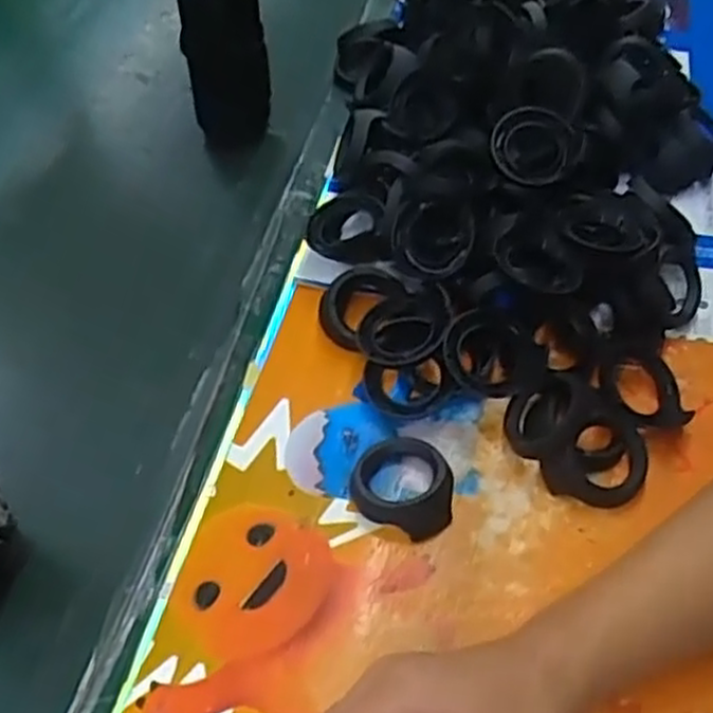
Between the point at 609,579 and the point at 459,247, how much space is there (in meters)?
0.25

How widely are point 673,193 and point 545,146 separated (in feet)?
0.43

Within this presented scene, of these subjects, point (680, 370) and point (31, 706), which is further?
point (680, 370)

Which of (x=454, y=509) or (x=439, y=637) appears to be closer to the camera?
(x=439, y=637)

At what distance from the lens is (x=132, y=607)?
1.536ft

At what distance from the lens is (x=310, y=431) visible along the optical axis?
0.54m

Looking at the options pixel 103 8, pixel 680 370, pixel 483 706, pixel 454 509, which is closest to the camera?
pixel 483 706

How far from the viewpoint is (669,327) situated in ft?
1.84

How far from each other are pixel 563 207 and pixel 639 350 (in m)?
0.12

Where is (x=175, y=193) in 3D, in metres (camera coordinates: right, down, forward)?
(-0.166, -0.153, 0.776)

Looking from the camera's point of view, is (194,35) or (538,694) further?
(194,35)

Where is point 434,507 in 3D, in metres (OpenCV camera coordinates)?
(0.048, 0.091, 0.481)

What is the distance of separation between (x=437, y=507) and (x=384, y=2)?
2.004ft

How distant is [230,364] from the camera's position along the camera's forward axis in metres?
0.57

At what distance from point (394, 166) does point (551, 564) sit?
30.8 centimetres

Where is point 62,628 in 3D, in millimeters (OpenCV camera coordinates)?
(-165, 155, 480)

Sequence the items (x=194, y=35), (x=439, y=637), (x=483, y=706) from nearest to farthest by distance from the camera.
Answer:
(x=483, y=706), (x=439, y=637), (x=194, y=35)

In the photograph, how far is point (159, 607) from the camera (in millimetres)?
467

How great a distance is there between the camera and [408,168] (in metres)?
0.59

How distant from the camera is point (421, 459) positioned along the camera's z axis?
1.655 feet

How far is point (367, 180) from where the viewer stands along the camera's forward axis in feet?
2.02

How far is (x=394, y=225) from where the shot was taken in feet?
1.88

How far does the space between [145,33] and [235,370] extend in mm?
506
